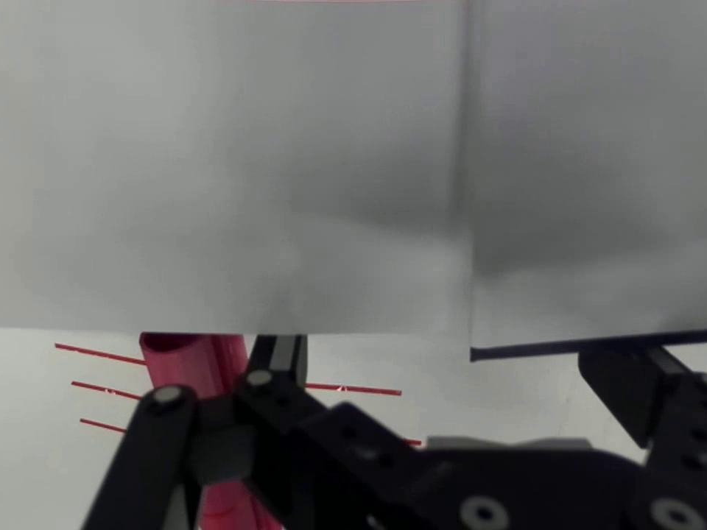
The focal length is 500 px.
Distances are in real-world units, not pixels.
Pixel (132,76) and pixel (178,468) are 0.112 m apart.
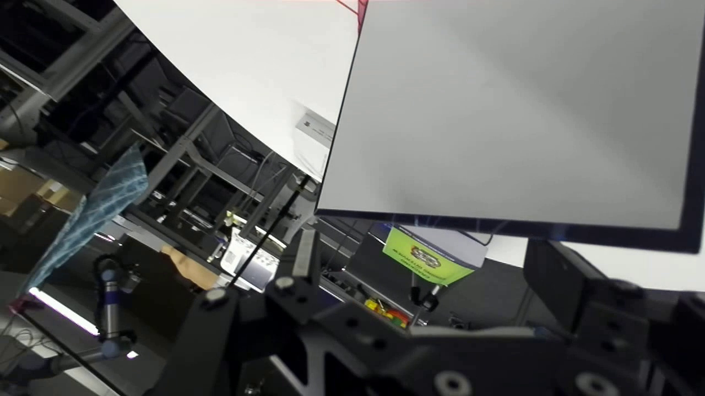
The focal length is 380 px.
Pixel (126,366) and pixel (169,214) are 1.873 m apart.
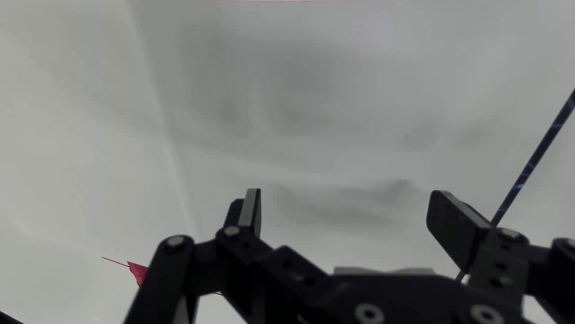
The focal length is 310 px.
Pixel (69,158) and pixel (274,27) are 0.179 m apart.
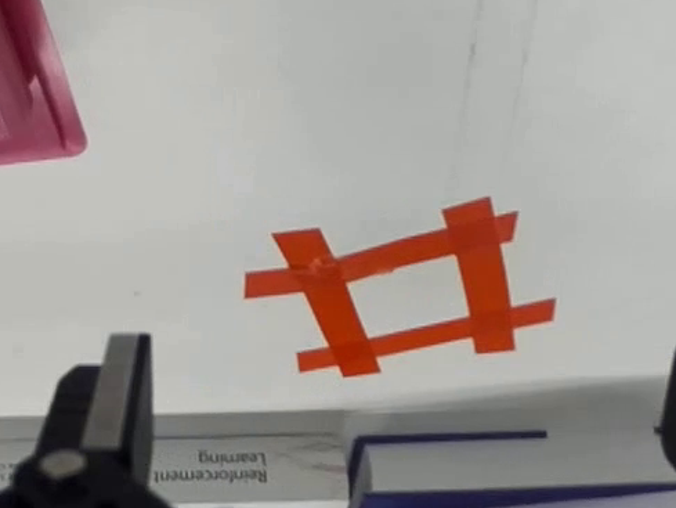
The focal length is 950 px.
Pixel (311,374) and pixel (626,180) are 0.172 m apart.
